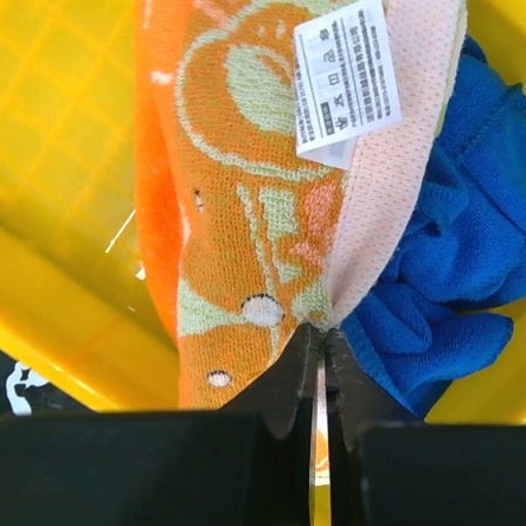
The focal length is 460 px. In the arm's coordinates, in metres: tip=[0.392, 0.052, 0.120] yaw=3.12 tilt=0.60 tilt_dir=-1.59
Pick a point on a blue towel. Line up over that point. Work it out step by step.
Blue towel: at (506, 222)
Going straight down, the gripper lands at: (326, 264)
Offset right in the image ~ 0.078 m
Offset up in the image ~ 0.031 m
Image right, in the arm's axes = (cos(yaw), sin(yaw)) = (cos(3.12), sin(3.12)) = (-1.000, 0.022)
Image up, in the arm's axes = (-sin(yaw), cos(yaw)) = (-0.022, -1.000)
Move = offset right * image right + offset up * image up = 0.078 * (-1.000, 0.022) + 0.031 * (-0.022, -1.000) = (-0.079, -0.029) m
Target = tip + move = (0.392, 0.052) + (-0.079, -0.029) = (0.313, 0.023) m
Length of the move = sqrt((-0.079)**2 + (-0.029)**2) = 0.084 m
Lined up before moving (within 0.02 m)? 0.084 >= 0.02, so no
